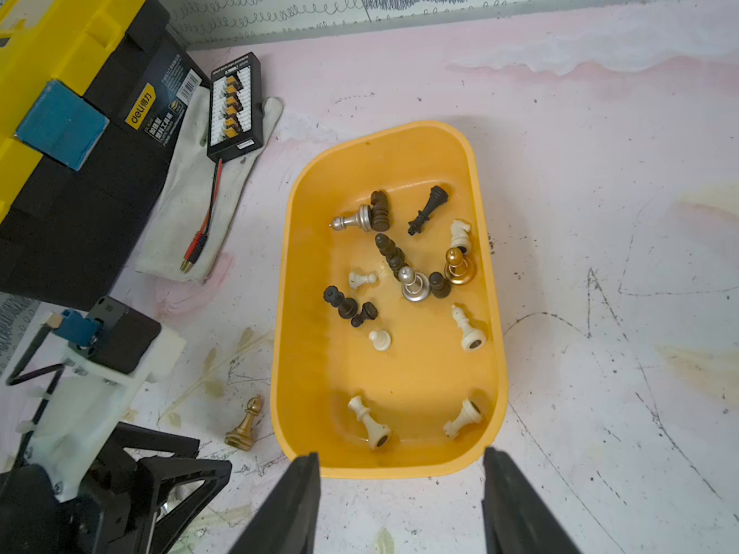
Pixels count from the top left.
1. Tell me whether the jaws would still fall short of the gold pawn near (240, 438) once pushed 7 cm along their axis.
yes
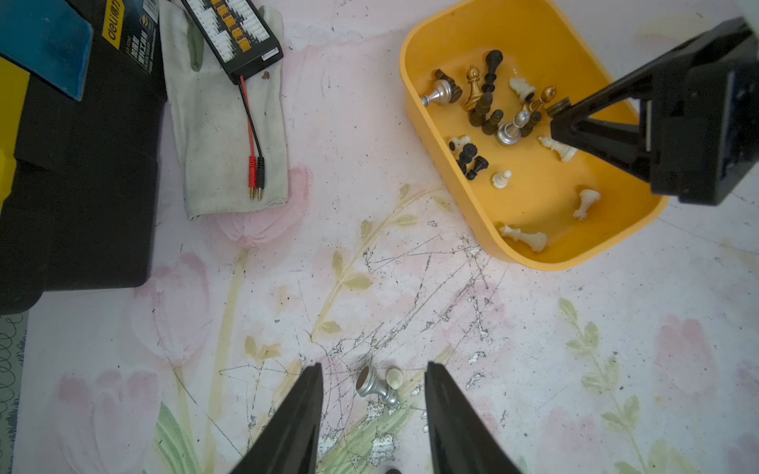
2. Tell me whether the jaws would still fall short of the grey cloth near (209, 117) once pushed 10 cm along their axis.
yes
